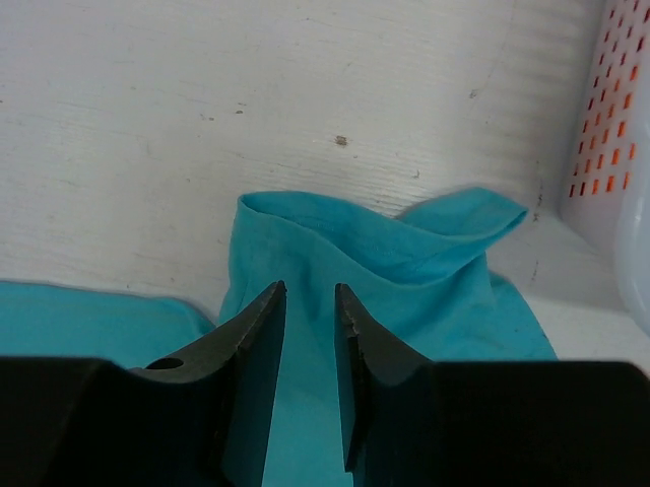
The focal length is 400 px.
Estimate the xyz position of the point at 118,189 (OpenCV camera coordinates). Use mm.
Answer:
(-111, -32, 212)

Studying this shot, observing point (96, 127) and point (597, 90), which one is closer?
point (597, 90)

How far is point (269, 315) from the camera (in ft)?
0.370

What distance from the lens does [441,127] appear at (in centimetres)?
20.8

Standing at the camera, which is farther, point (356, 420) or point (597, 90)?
point (597, 90)

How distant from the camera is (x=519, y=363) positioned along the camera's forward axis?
0.035 metres

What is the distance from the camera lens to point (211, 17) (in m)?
0.202

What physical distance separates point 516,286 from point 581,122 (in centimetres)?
9.0

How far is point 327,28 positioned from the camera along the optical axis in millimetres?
203

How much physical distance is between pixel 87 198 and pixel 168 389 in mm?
206

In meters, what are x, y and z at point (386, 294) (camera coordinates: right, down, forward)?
(0.031, 0.023, 0.203)

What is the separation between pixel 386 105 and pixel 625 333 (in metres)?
0.184

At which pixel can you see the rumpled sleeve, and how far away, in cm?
(376, 249), 20.4 cm

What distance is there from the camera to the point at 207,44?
0.667 ft

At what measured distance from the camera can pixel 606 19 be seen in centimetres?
19.4

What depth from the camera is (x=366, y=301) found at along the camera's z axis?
0.205 meters

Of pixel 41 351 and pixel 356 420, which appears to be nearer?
pixel 356 420

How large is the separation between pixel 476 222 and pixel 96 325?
21.1 centimetres
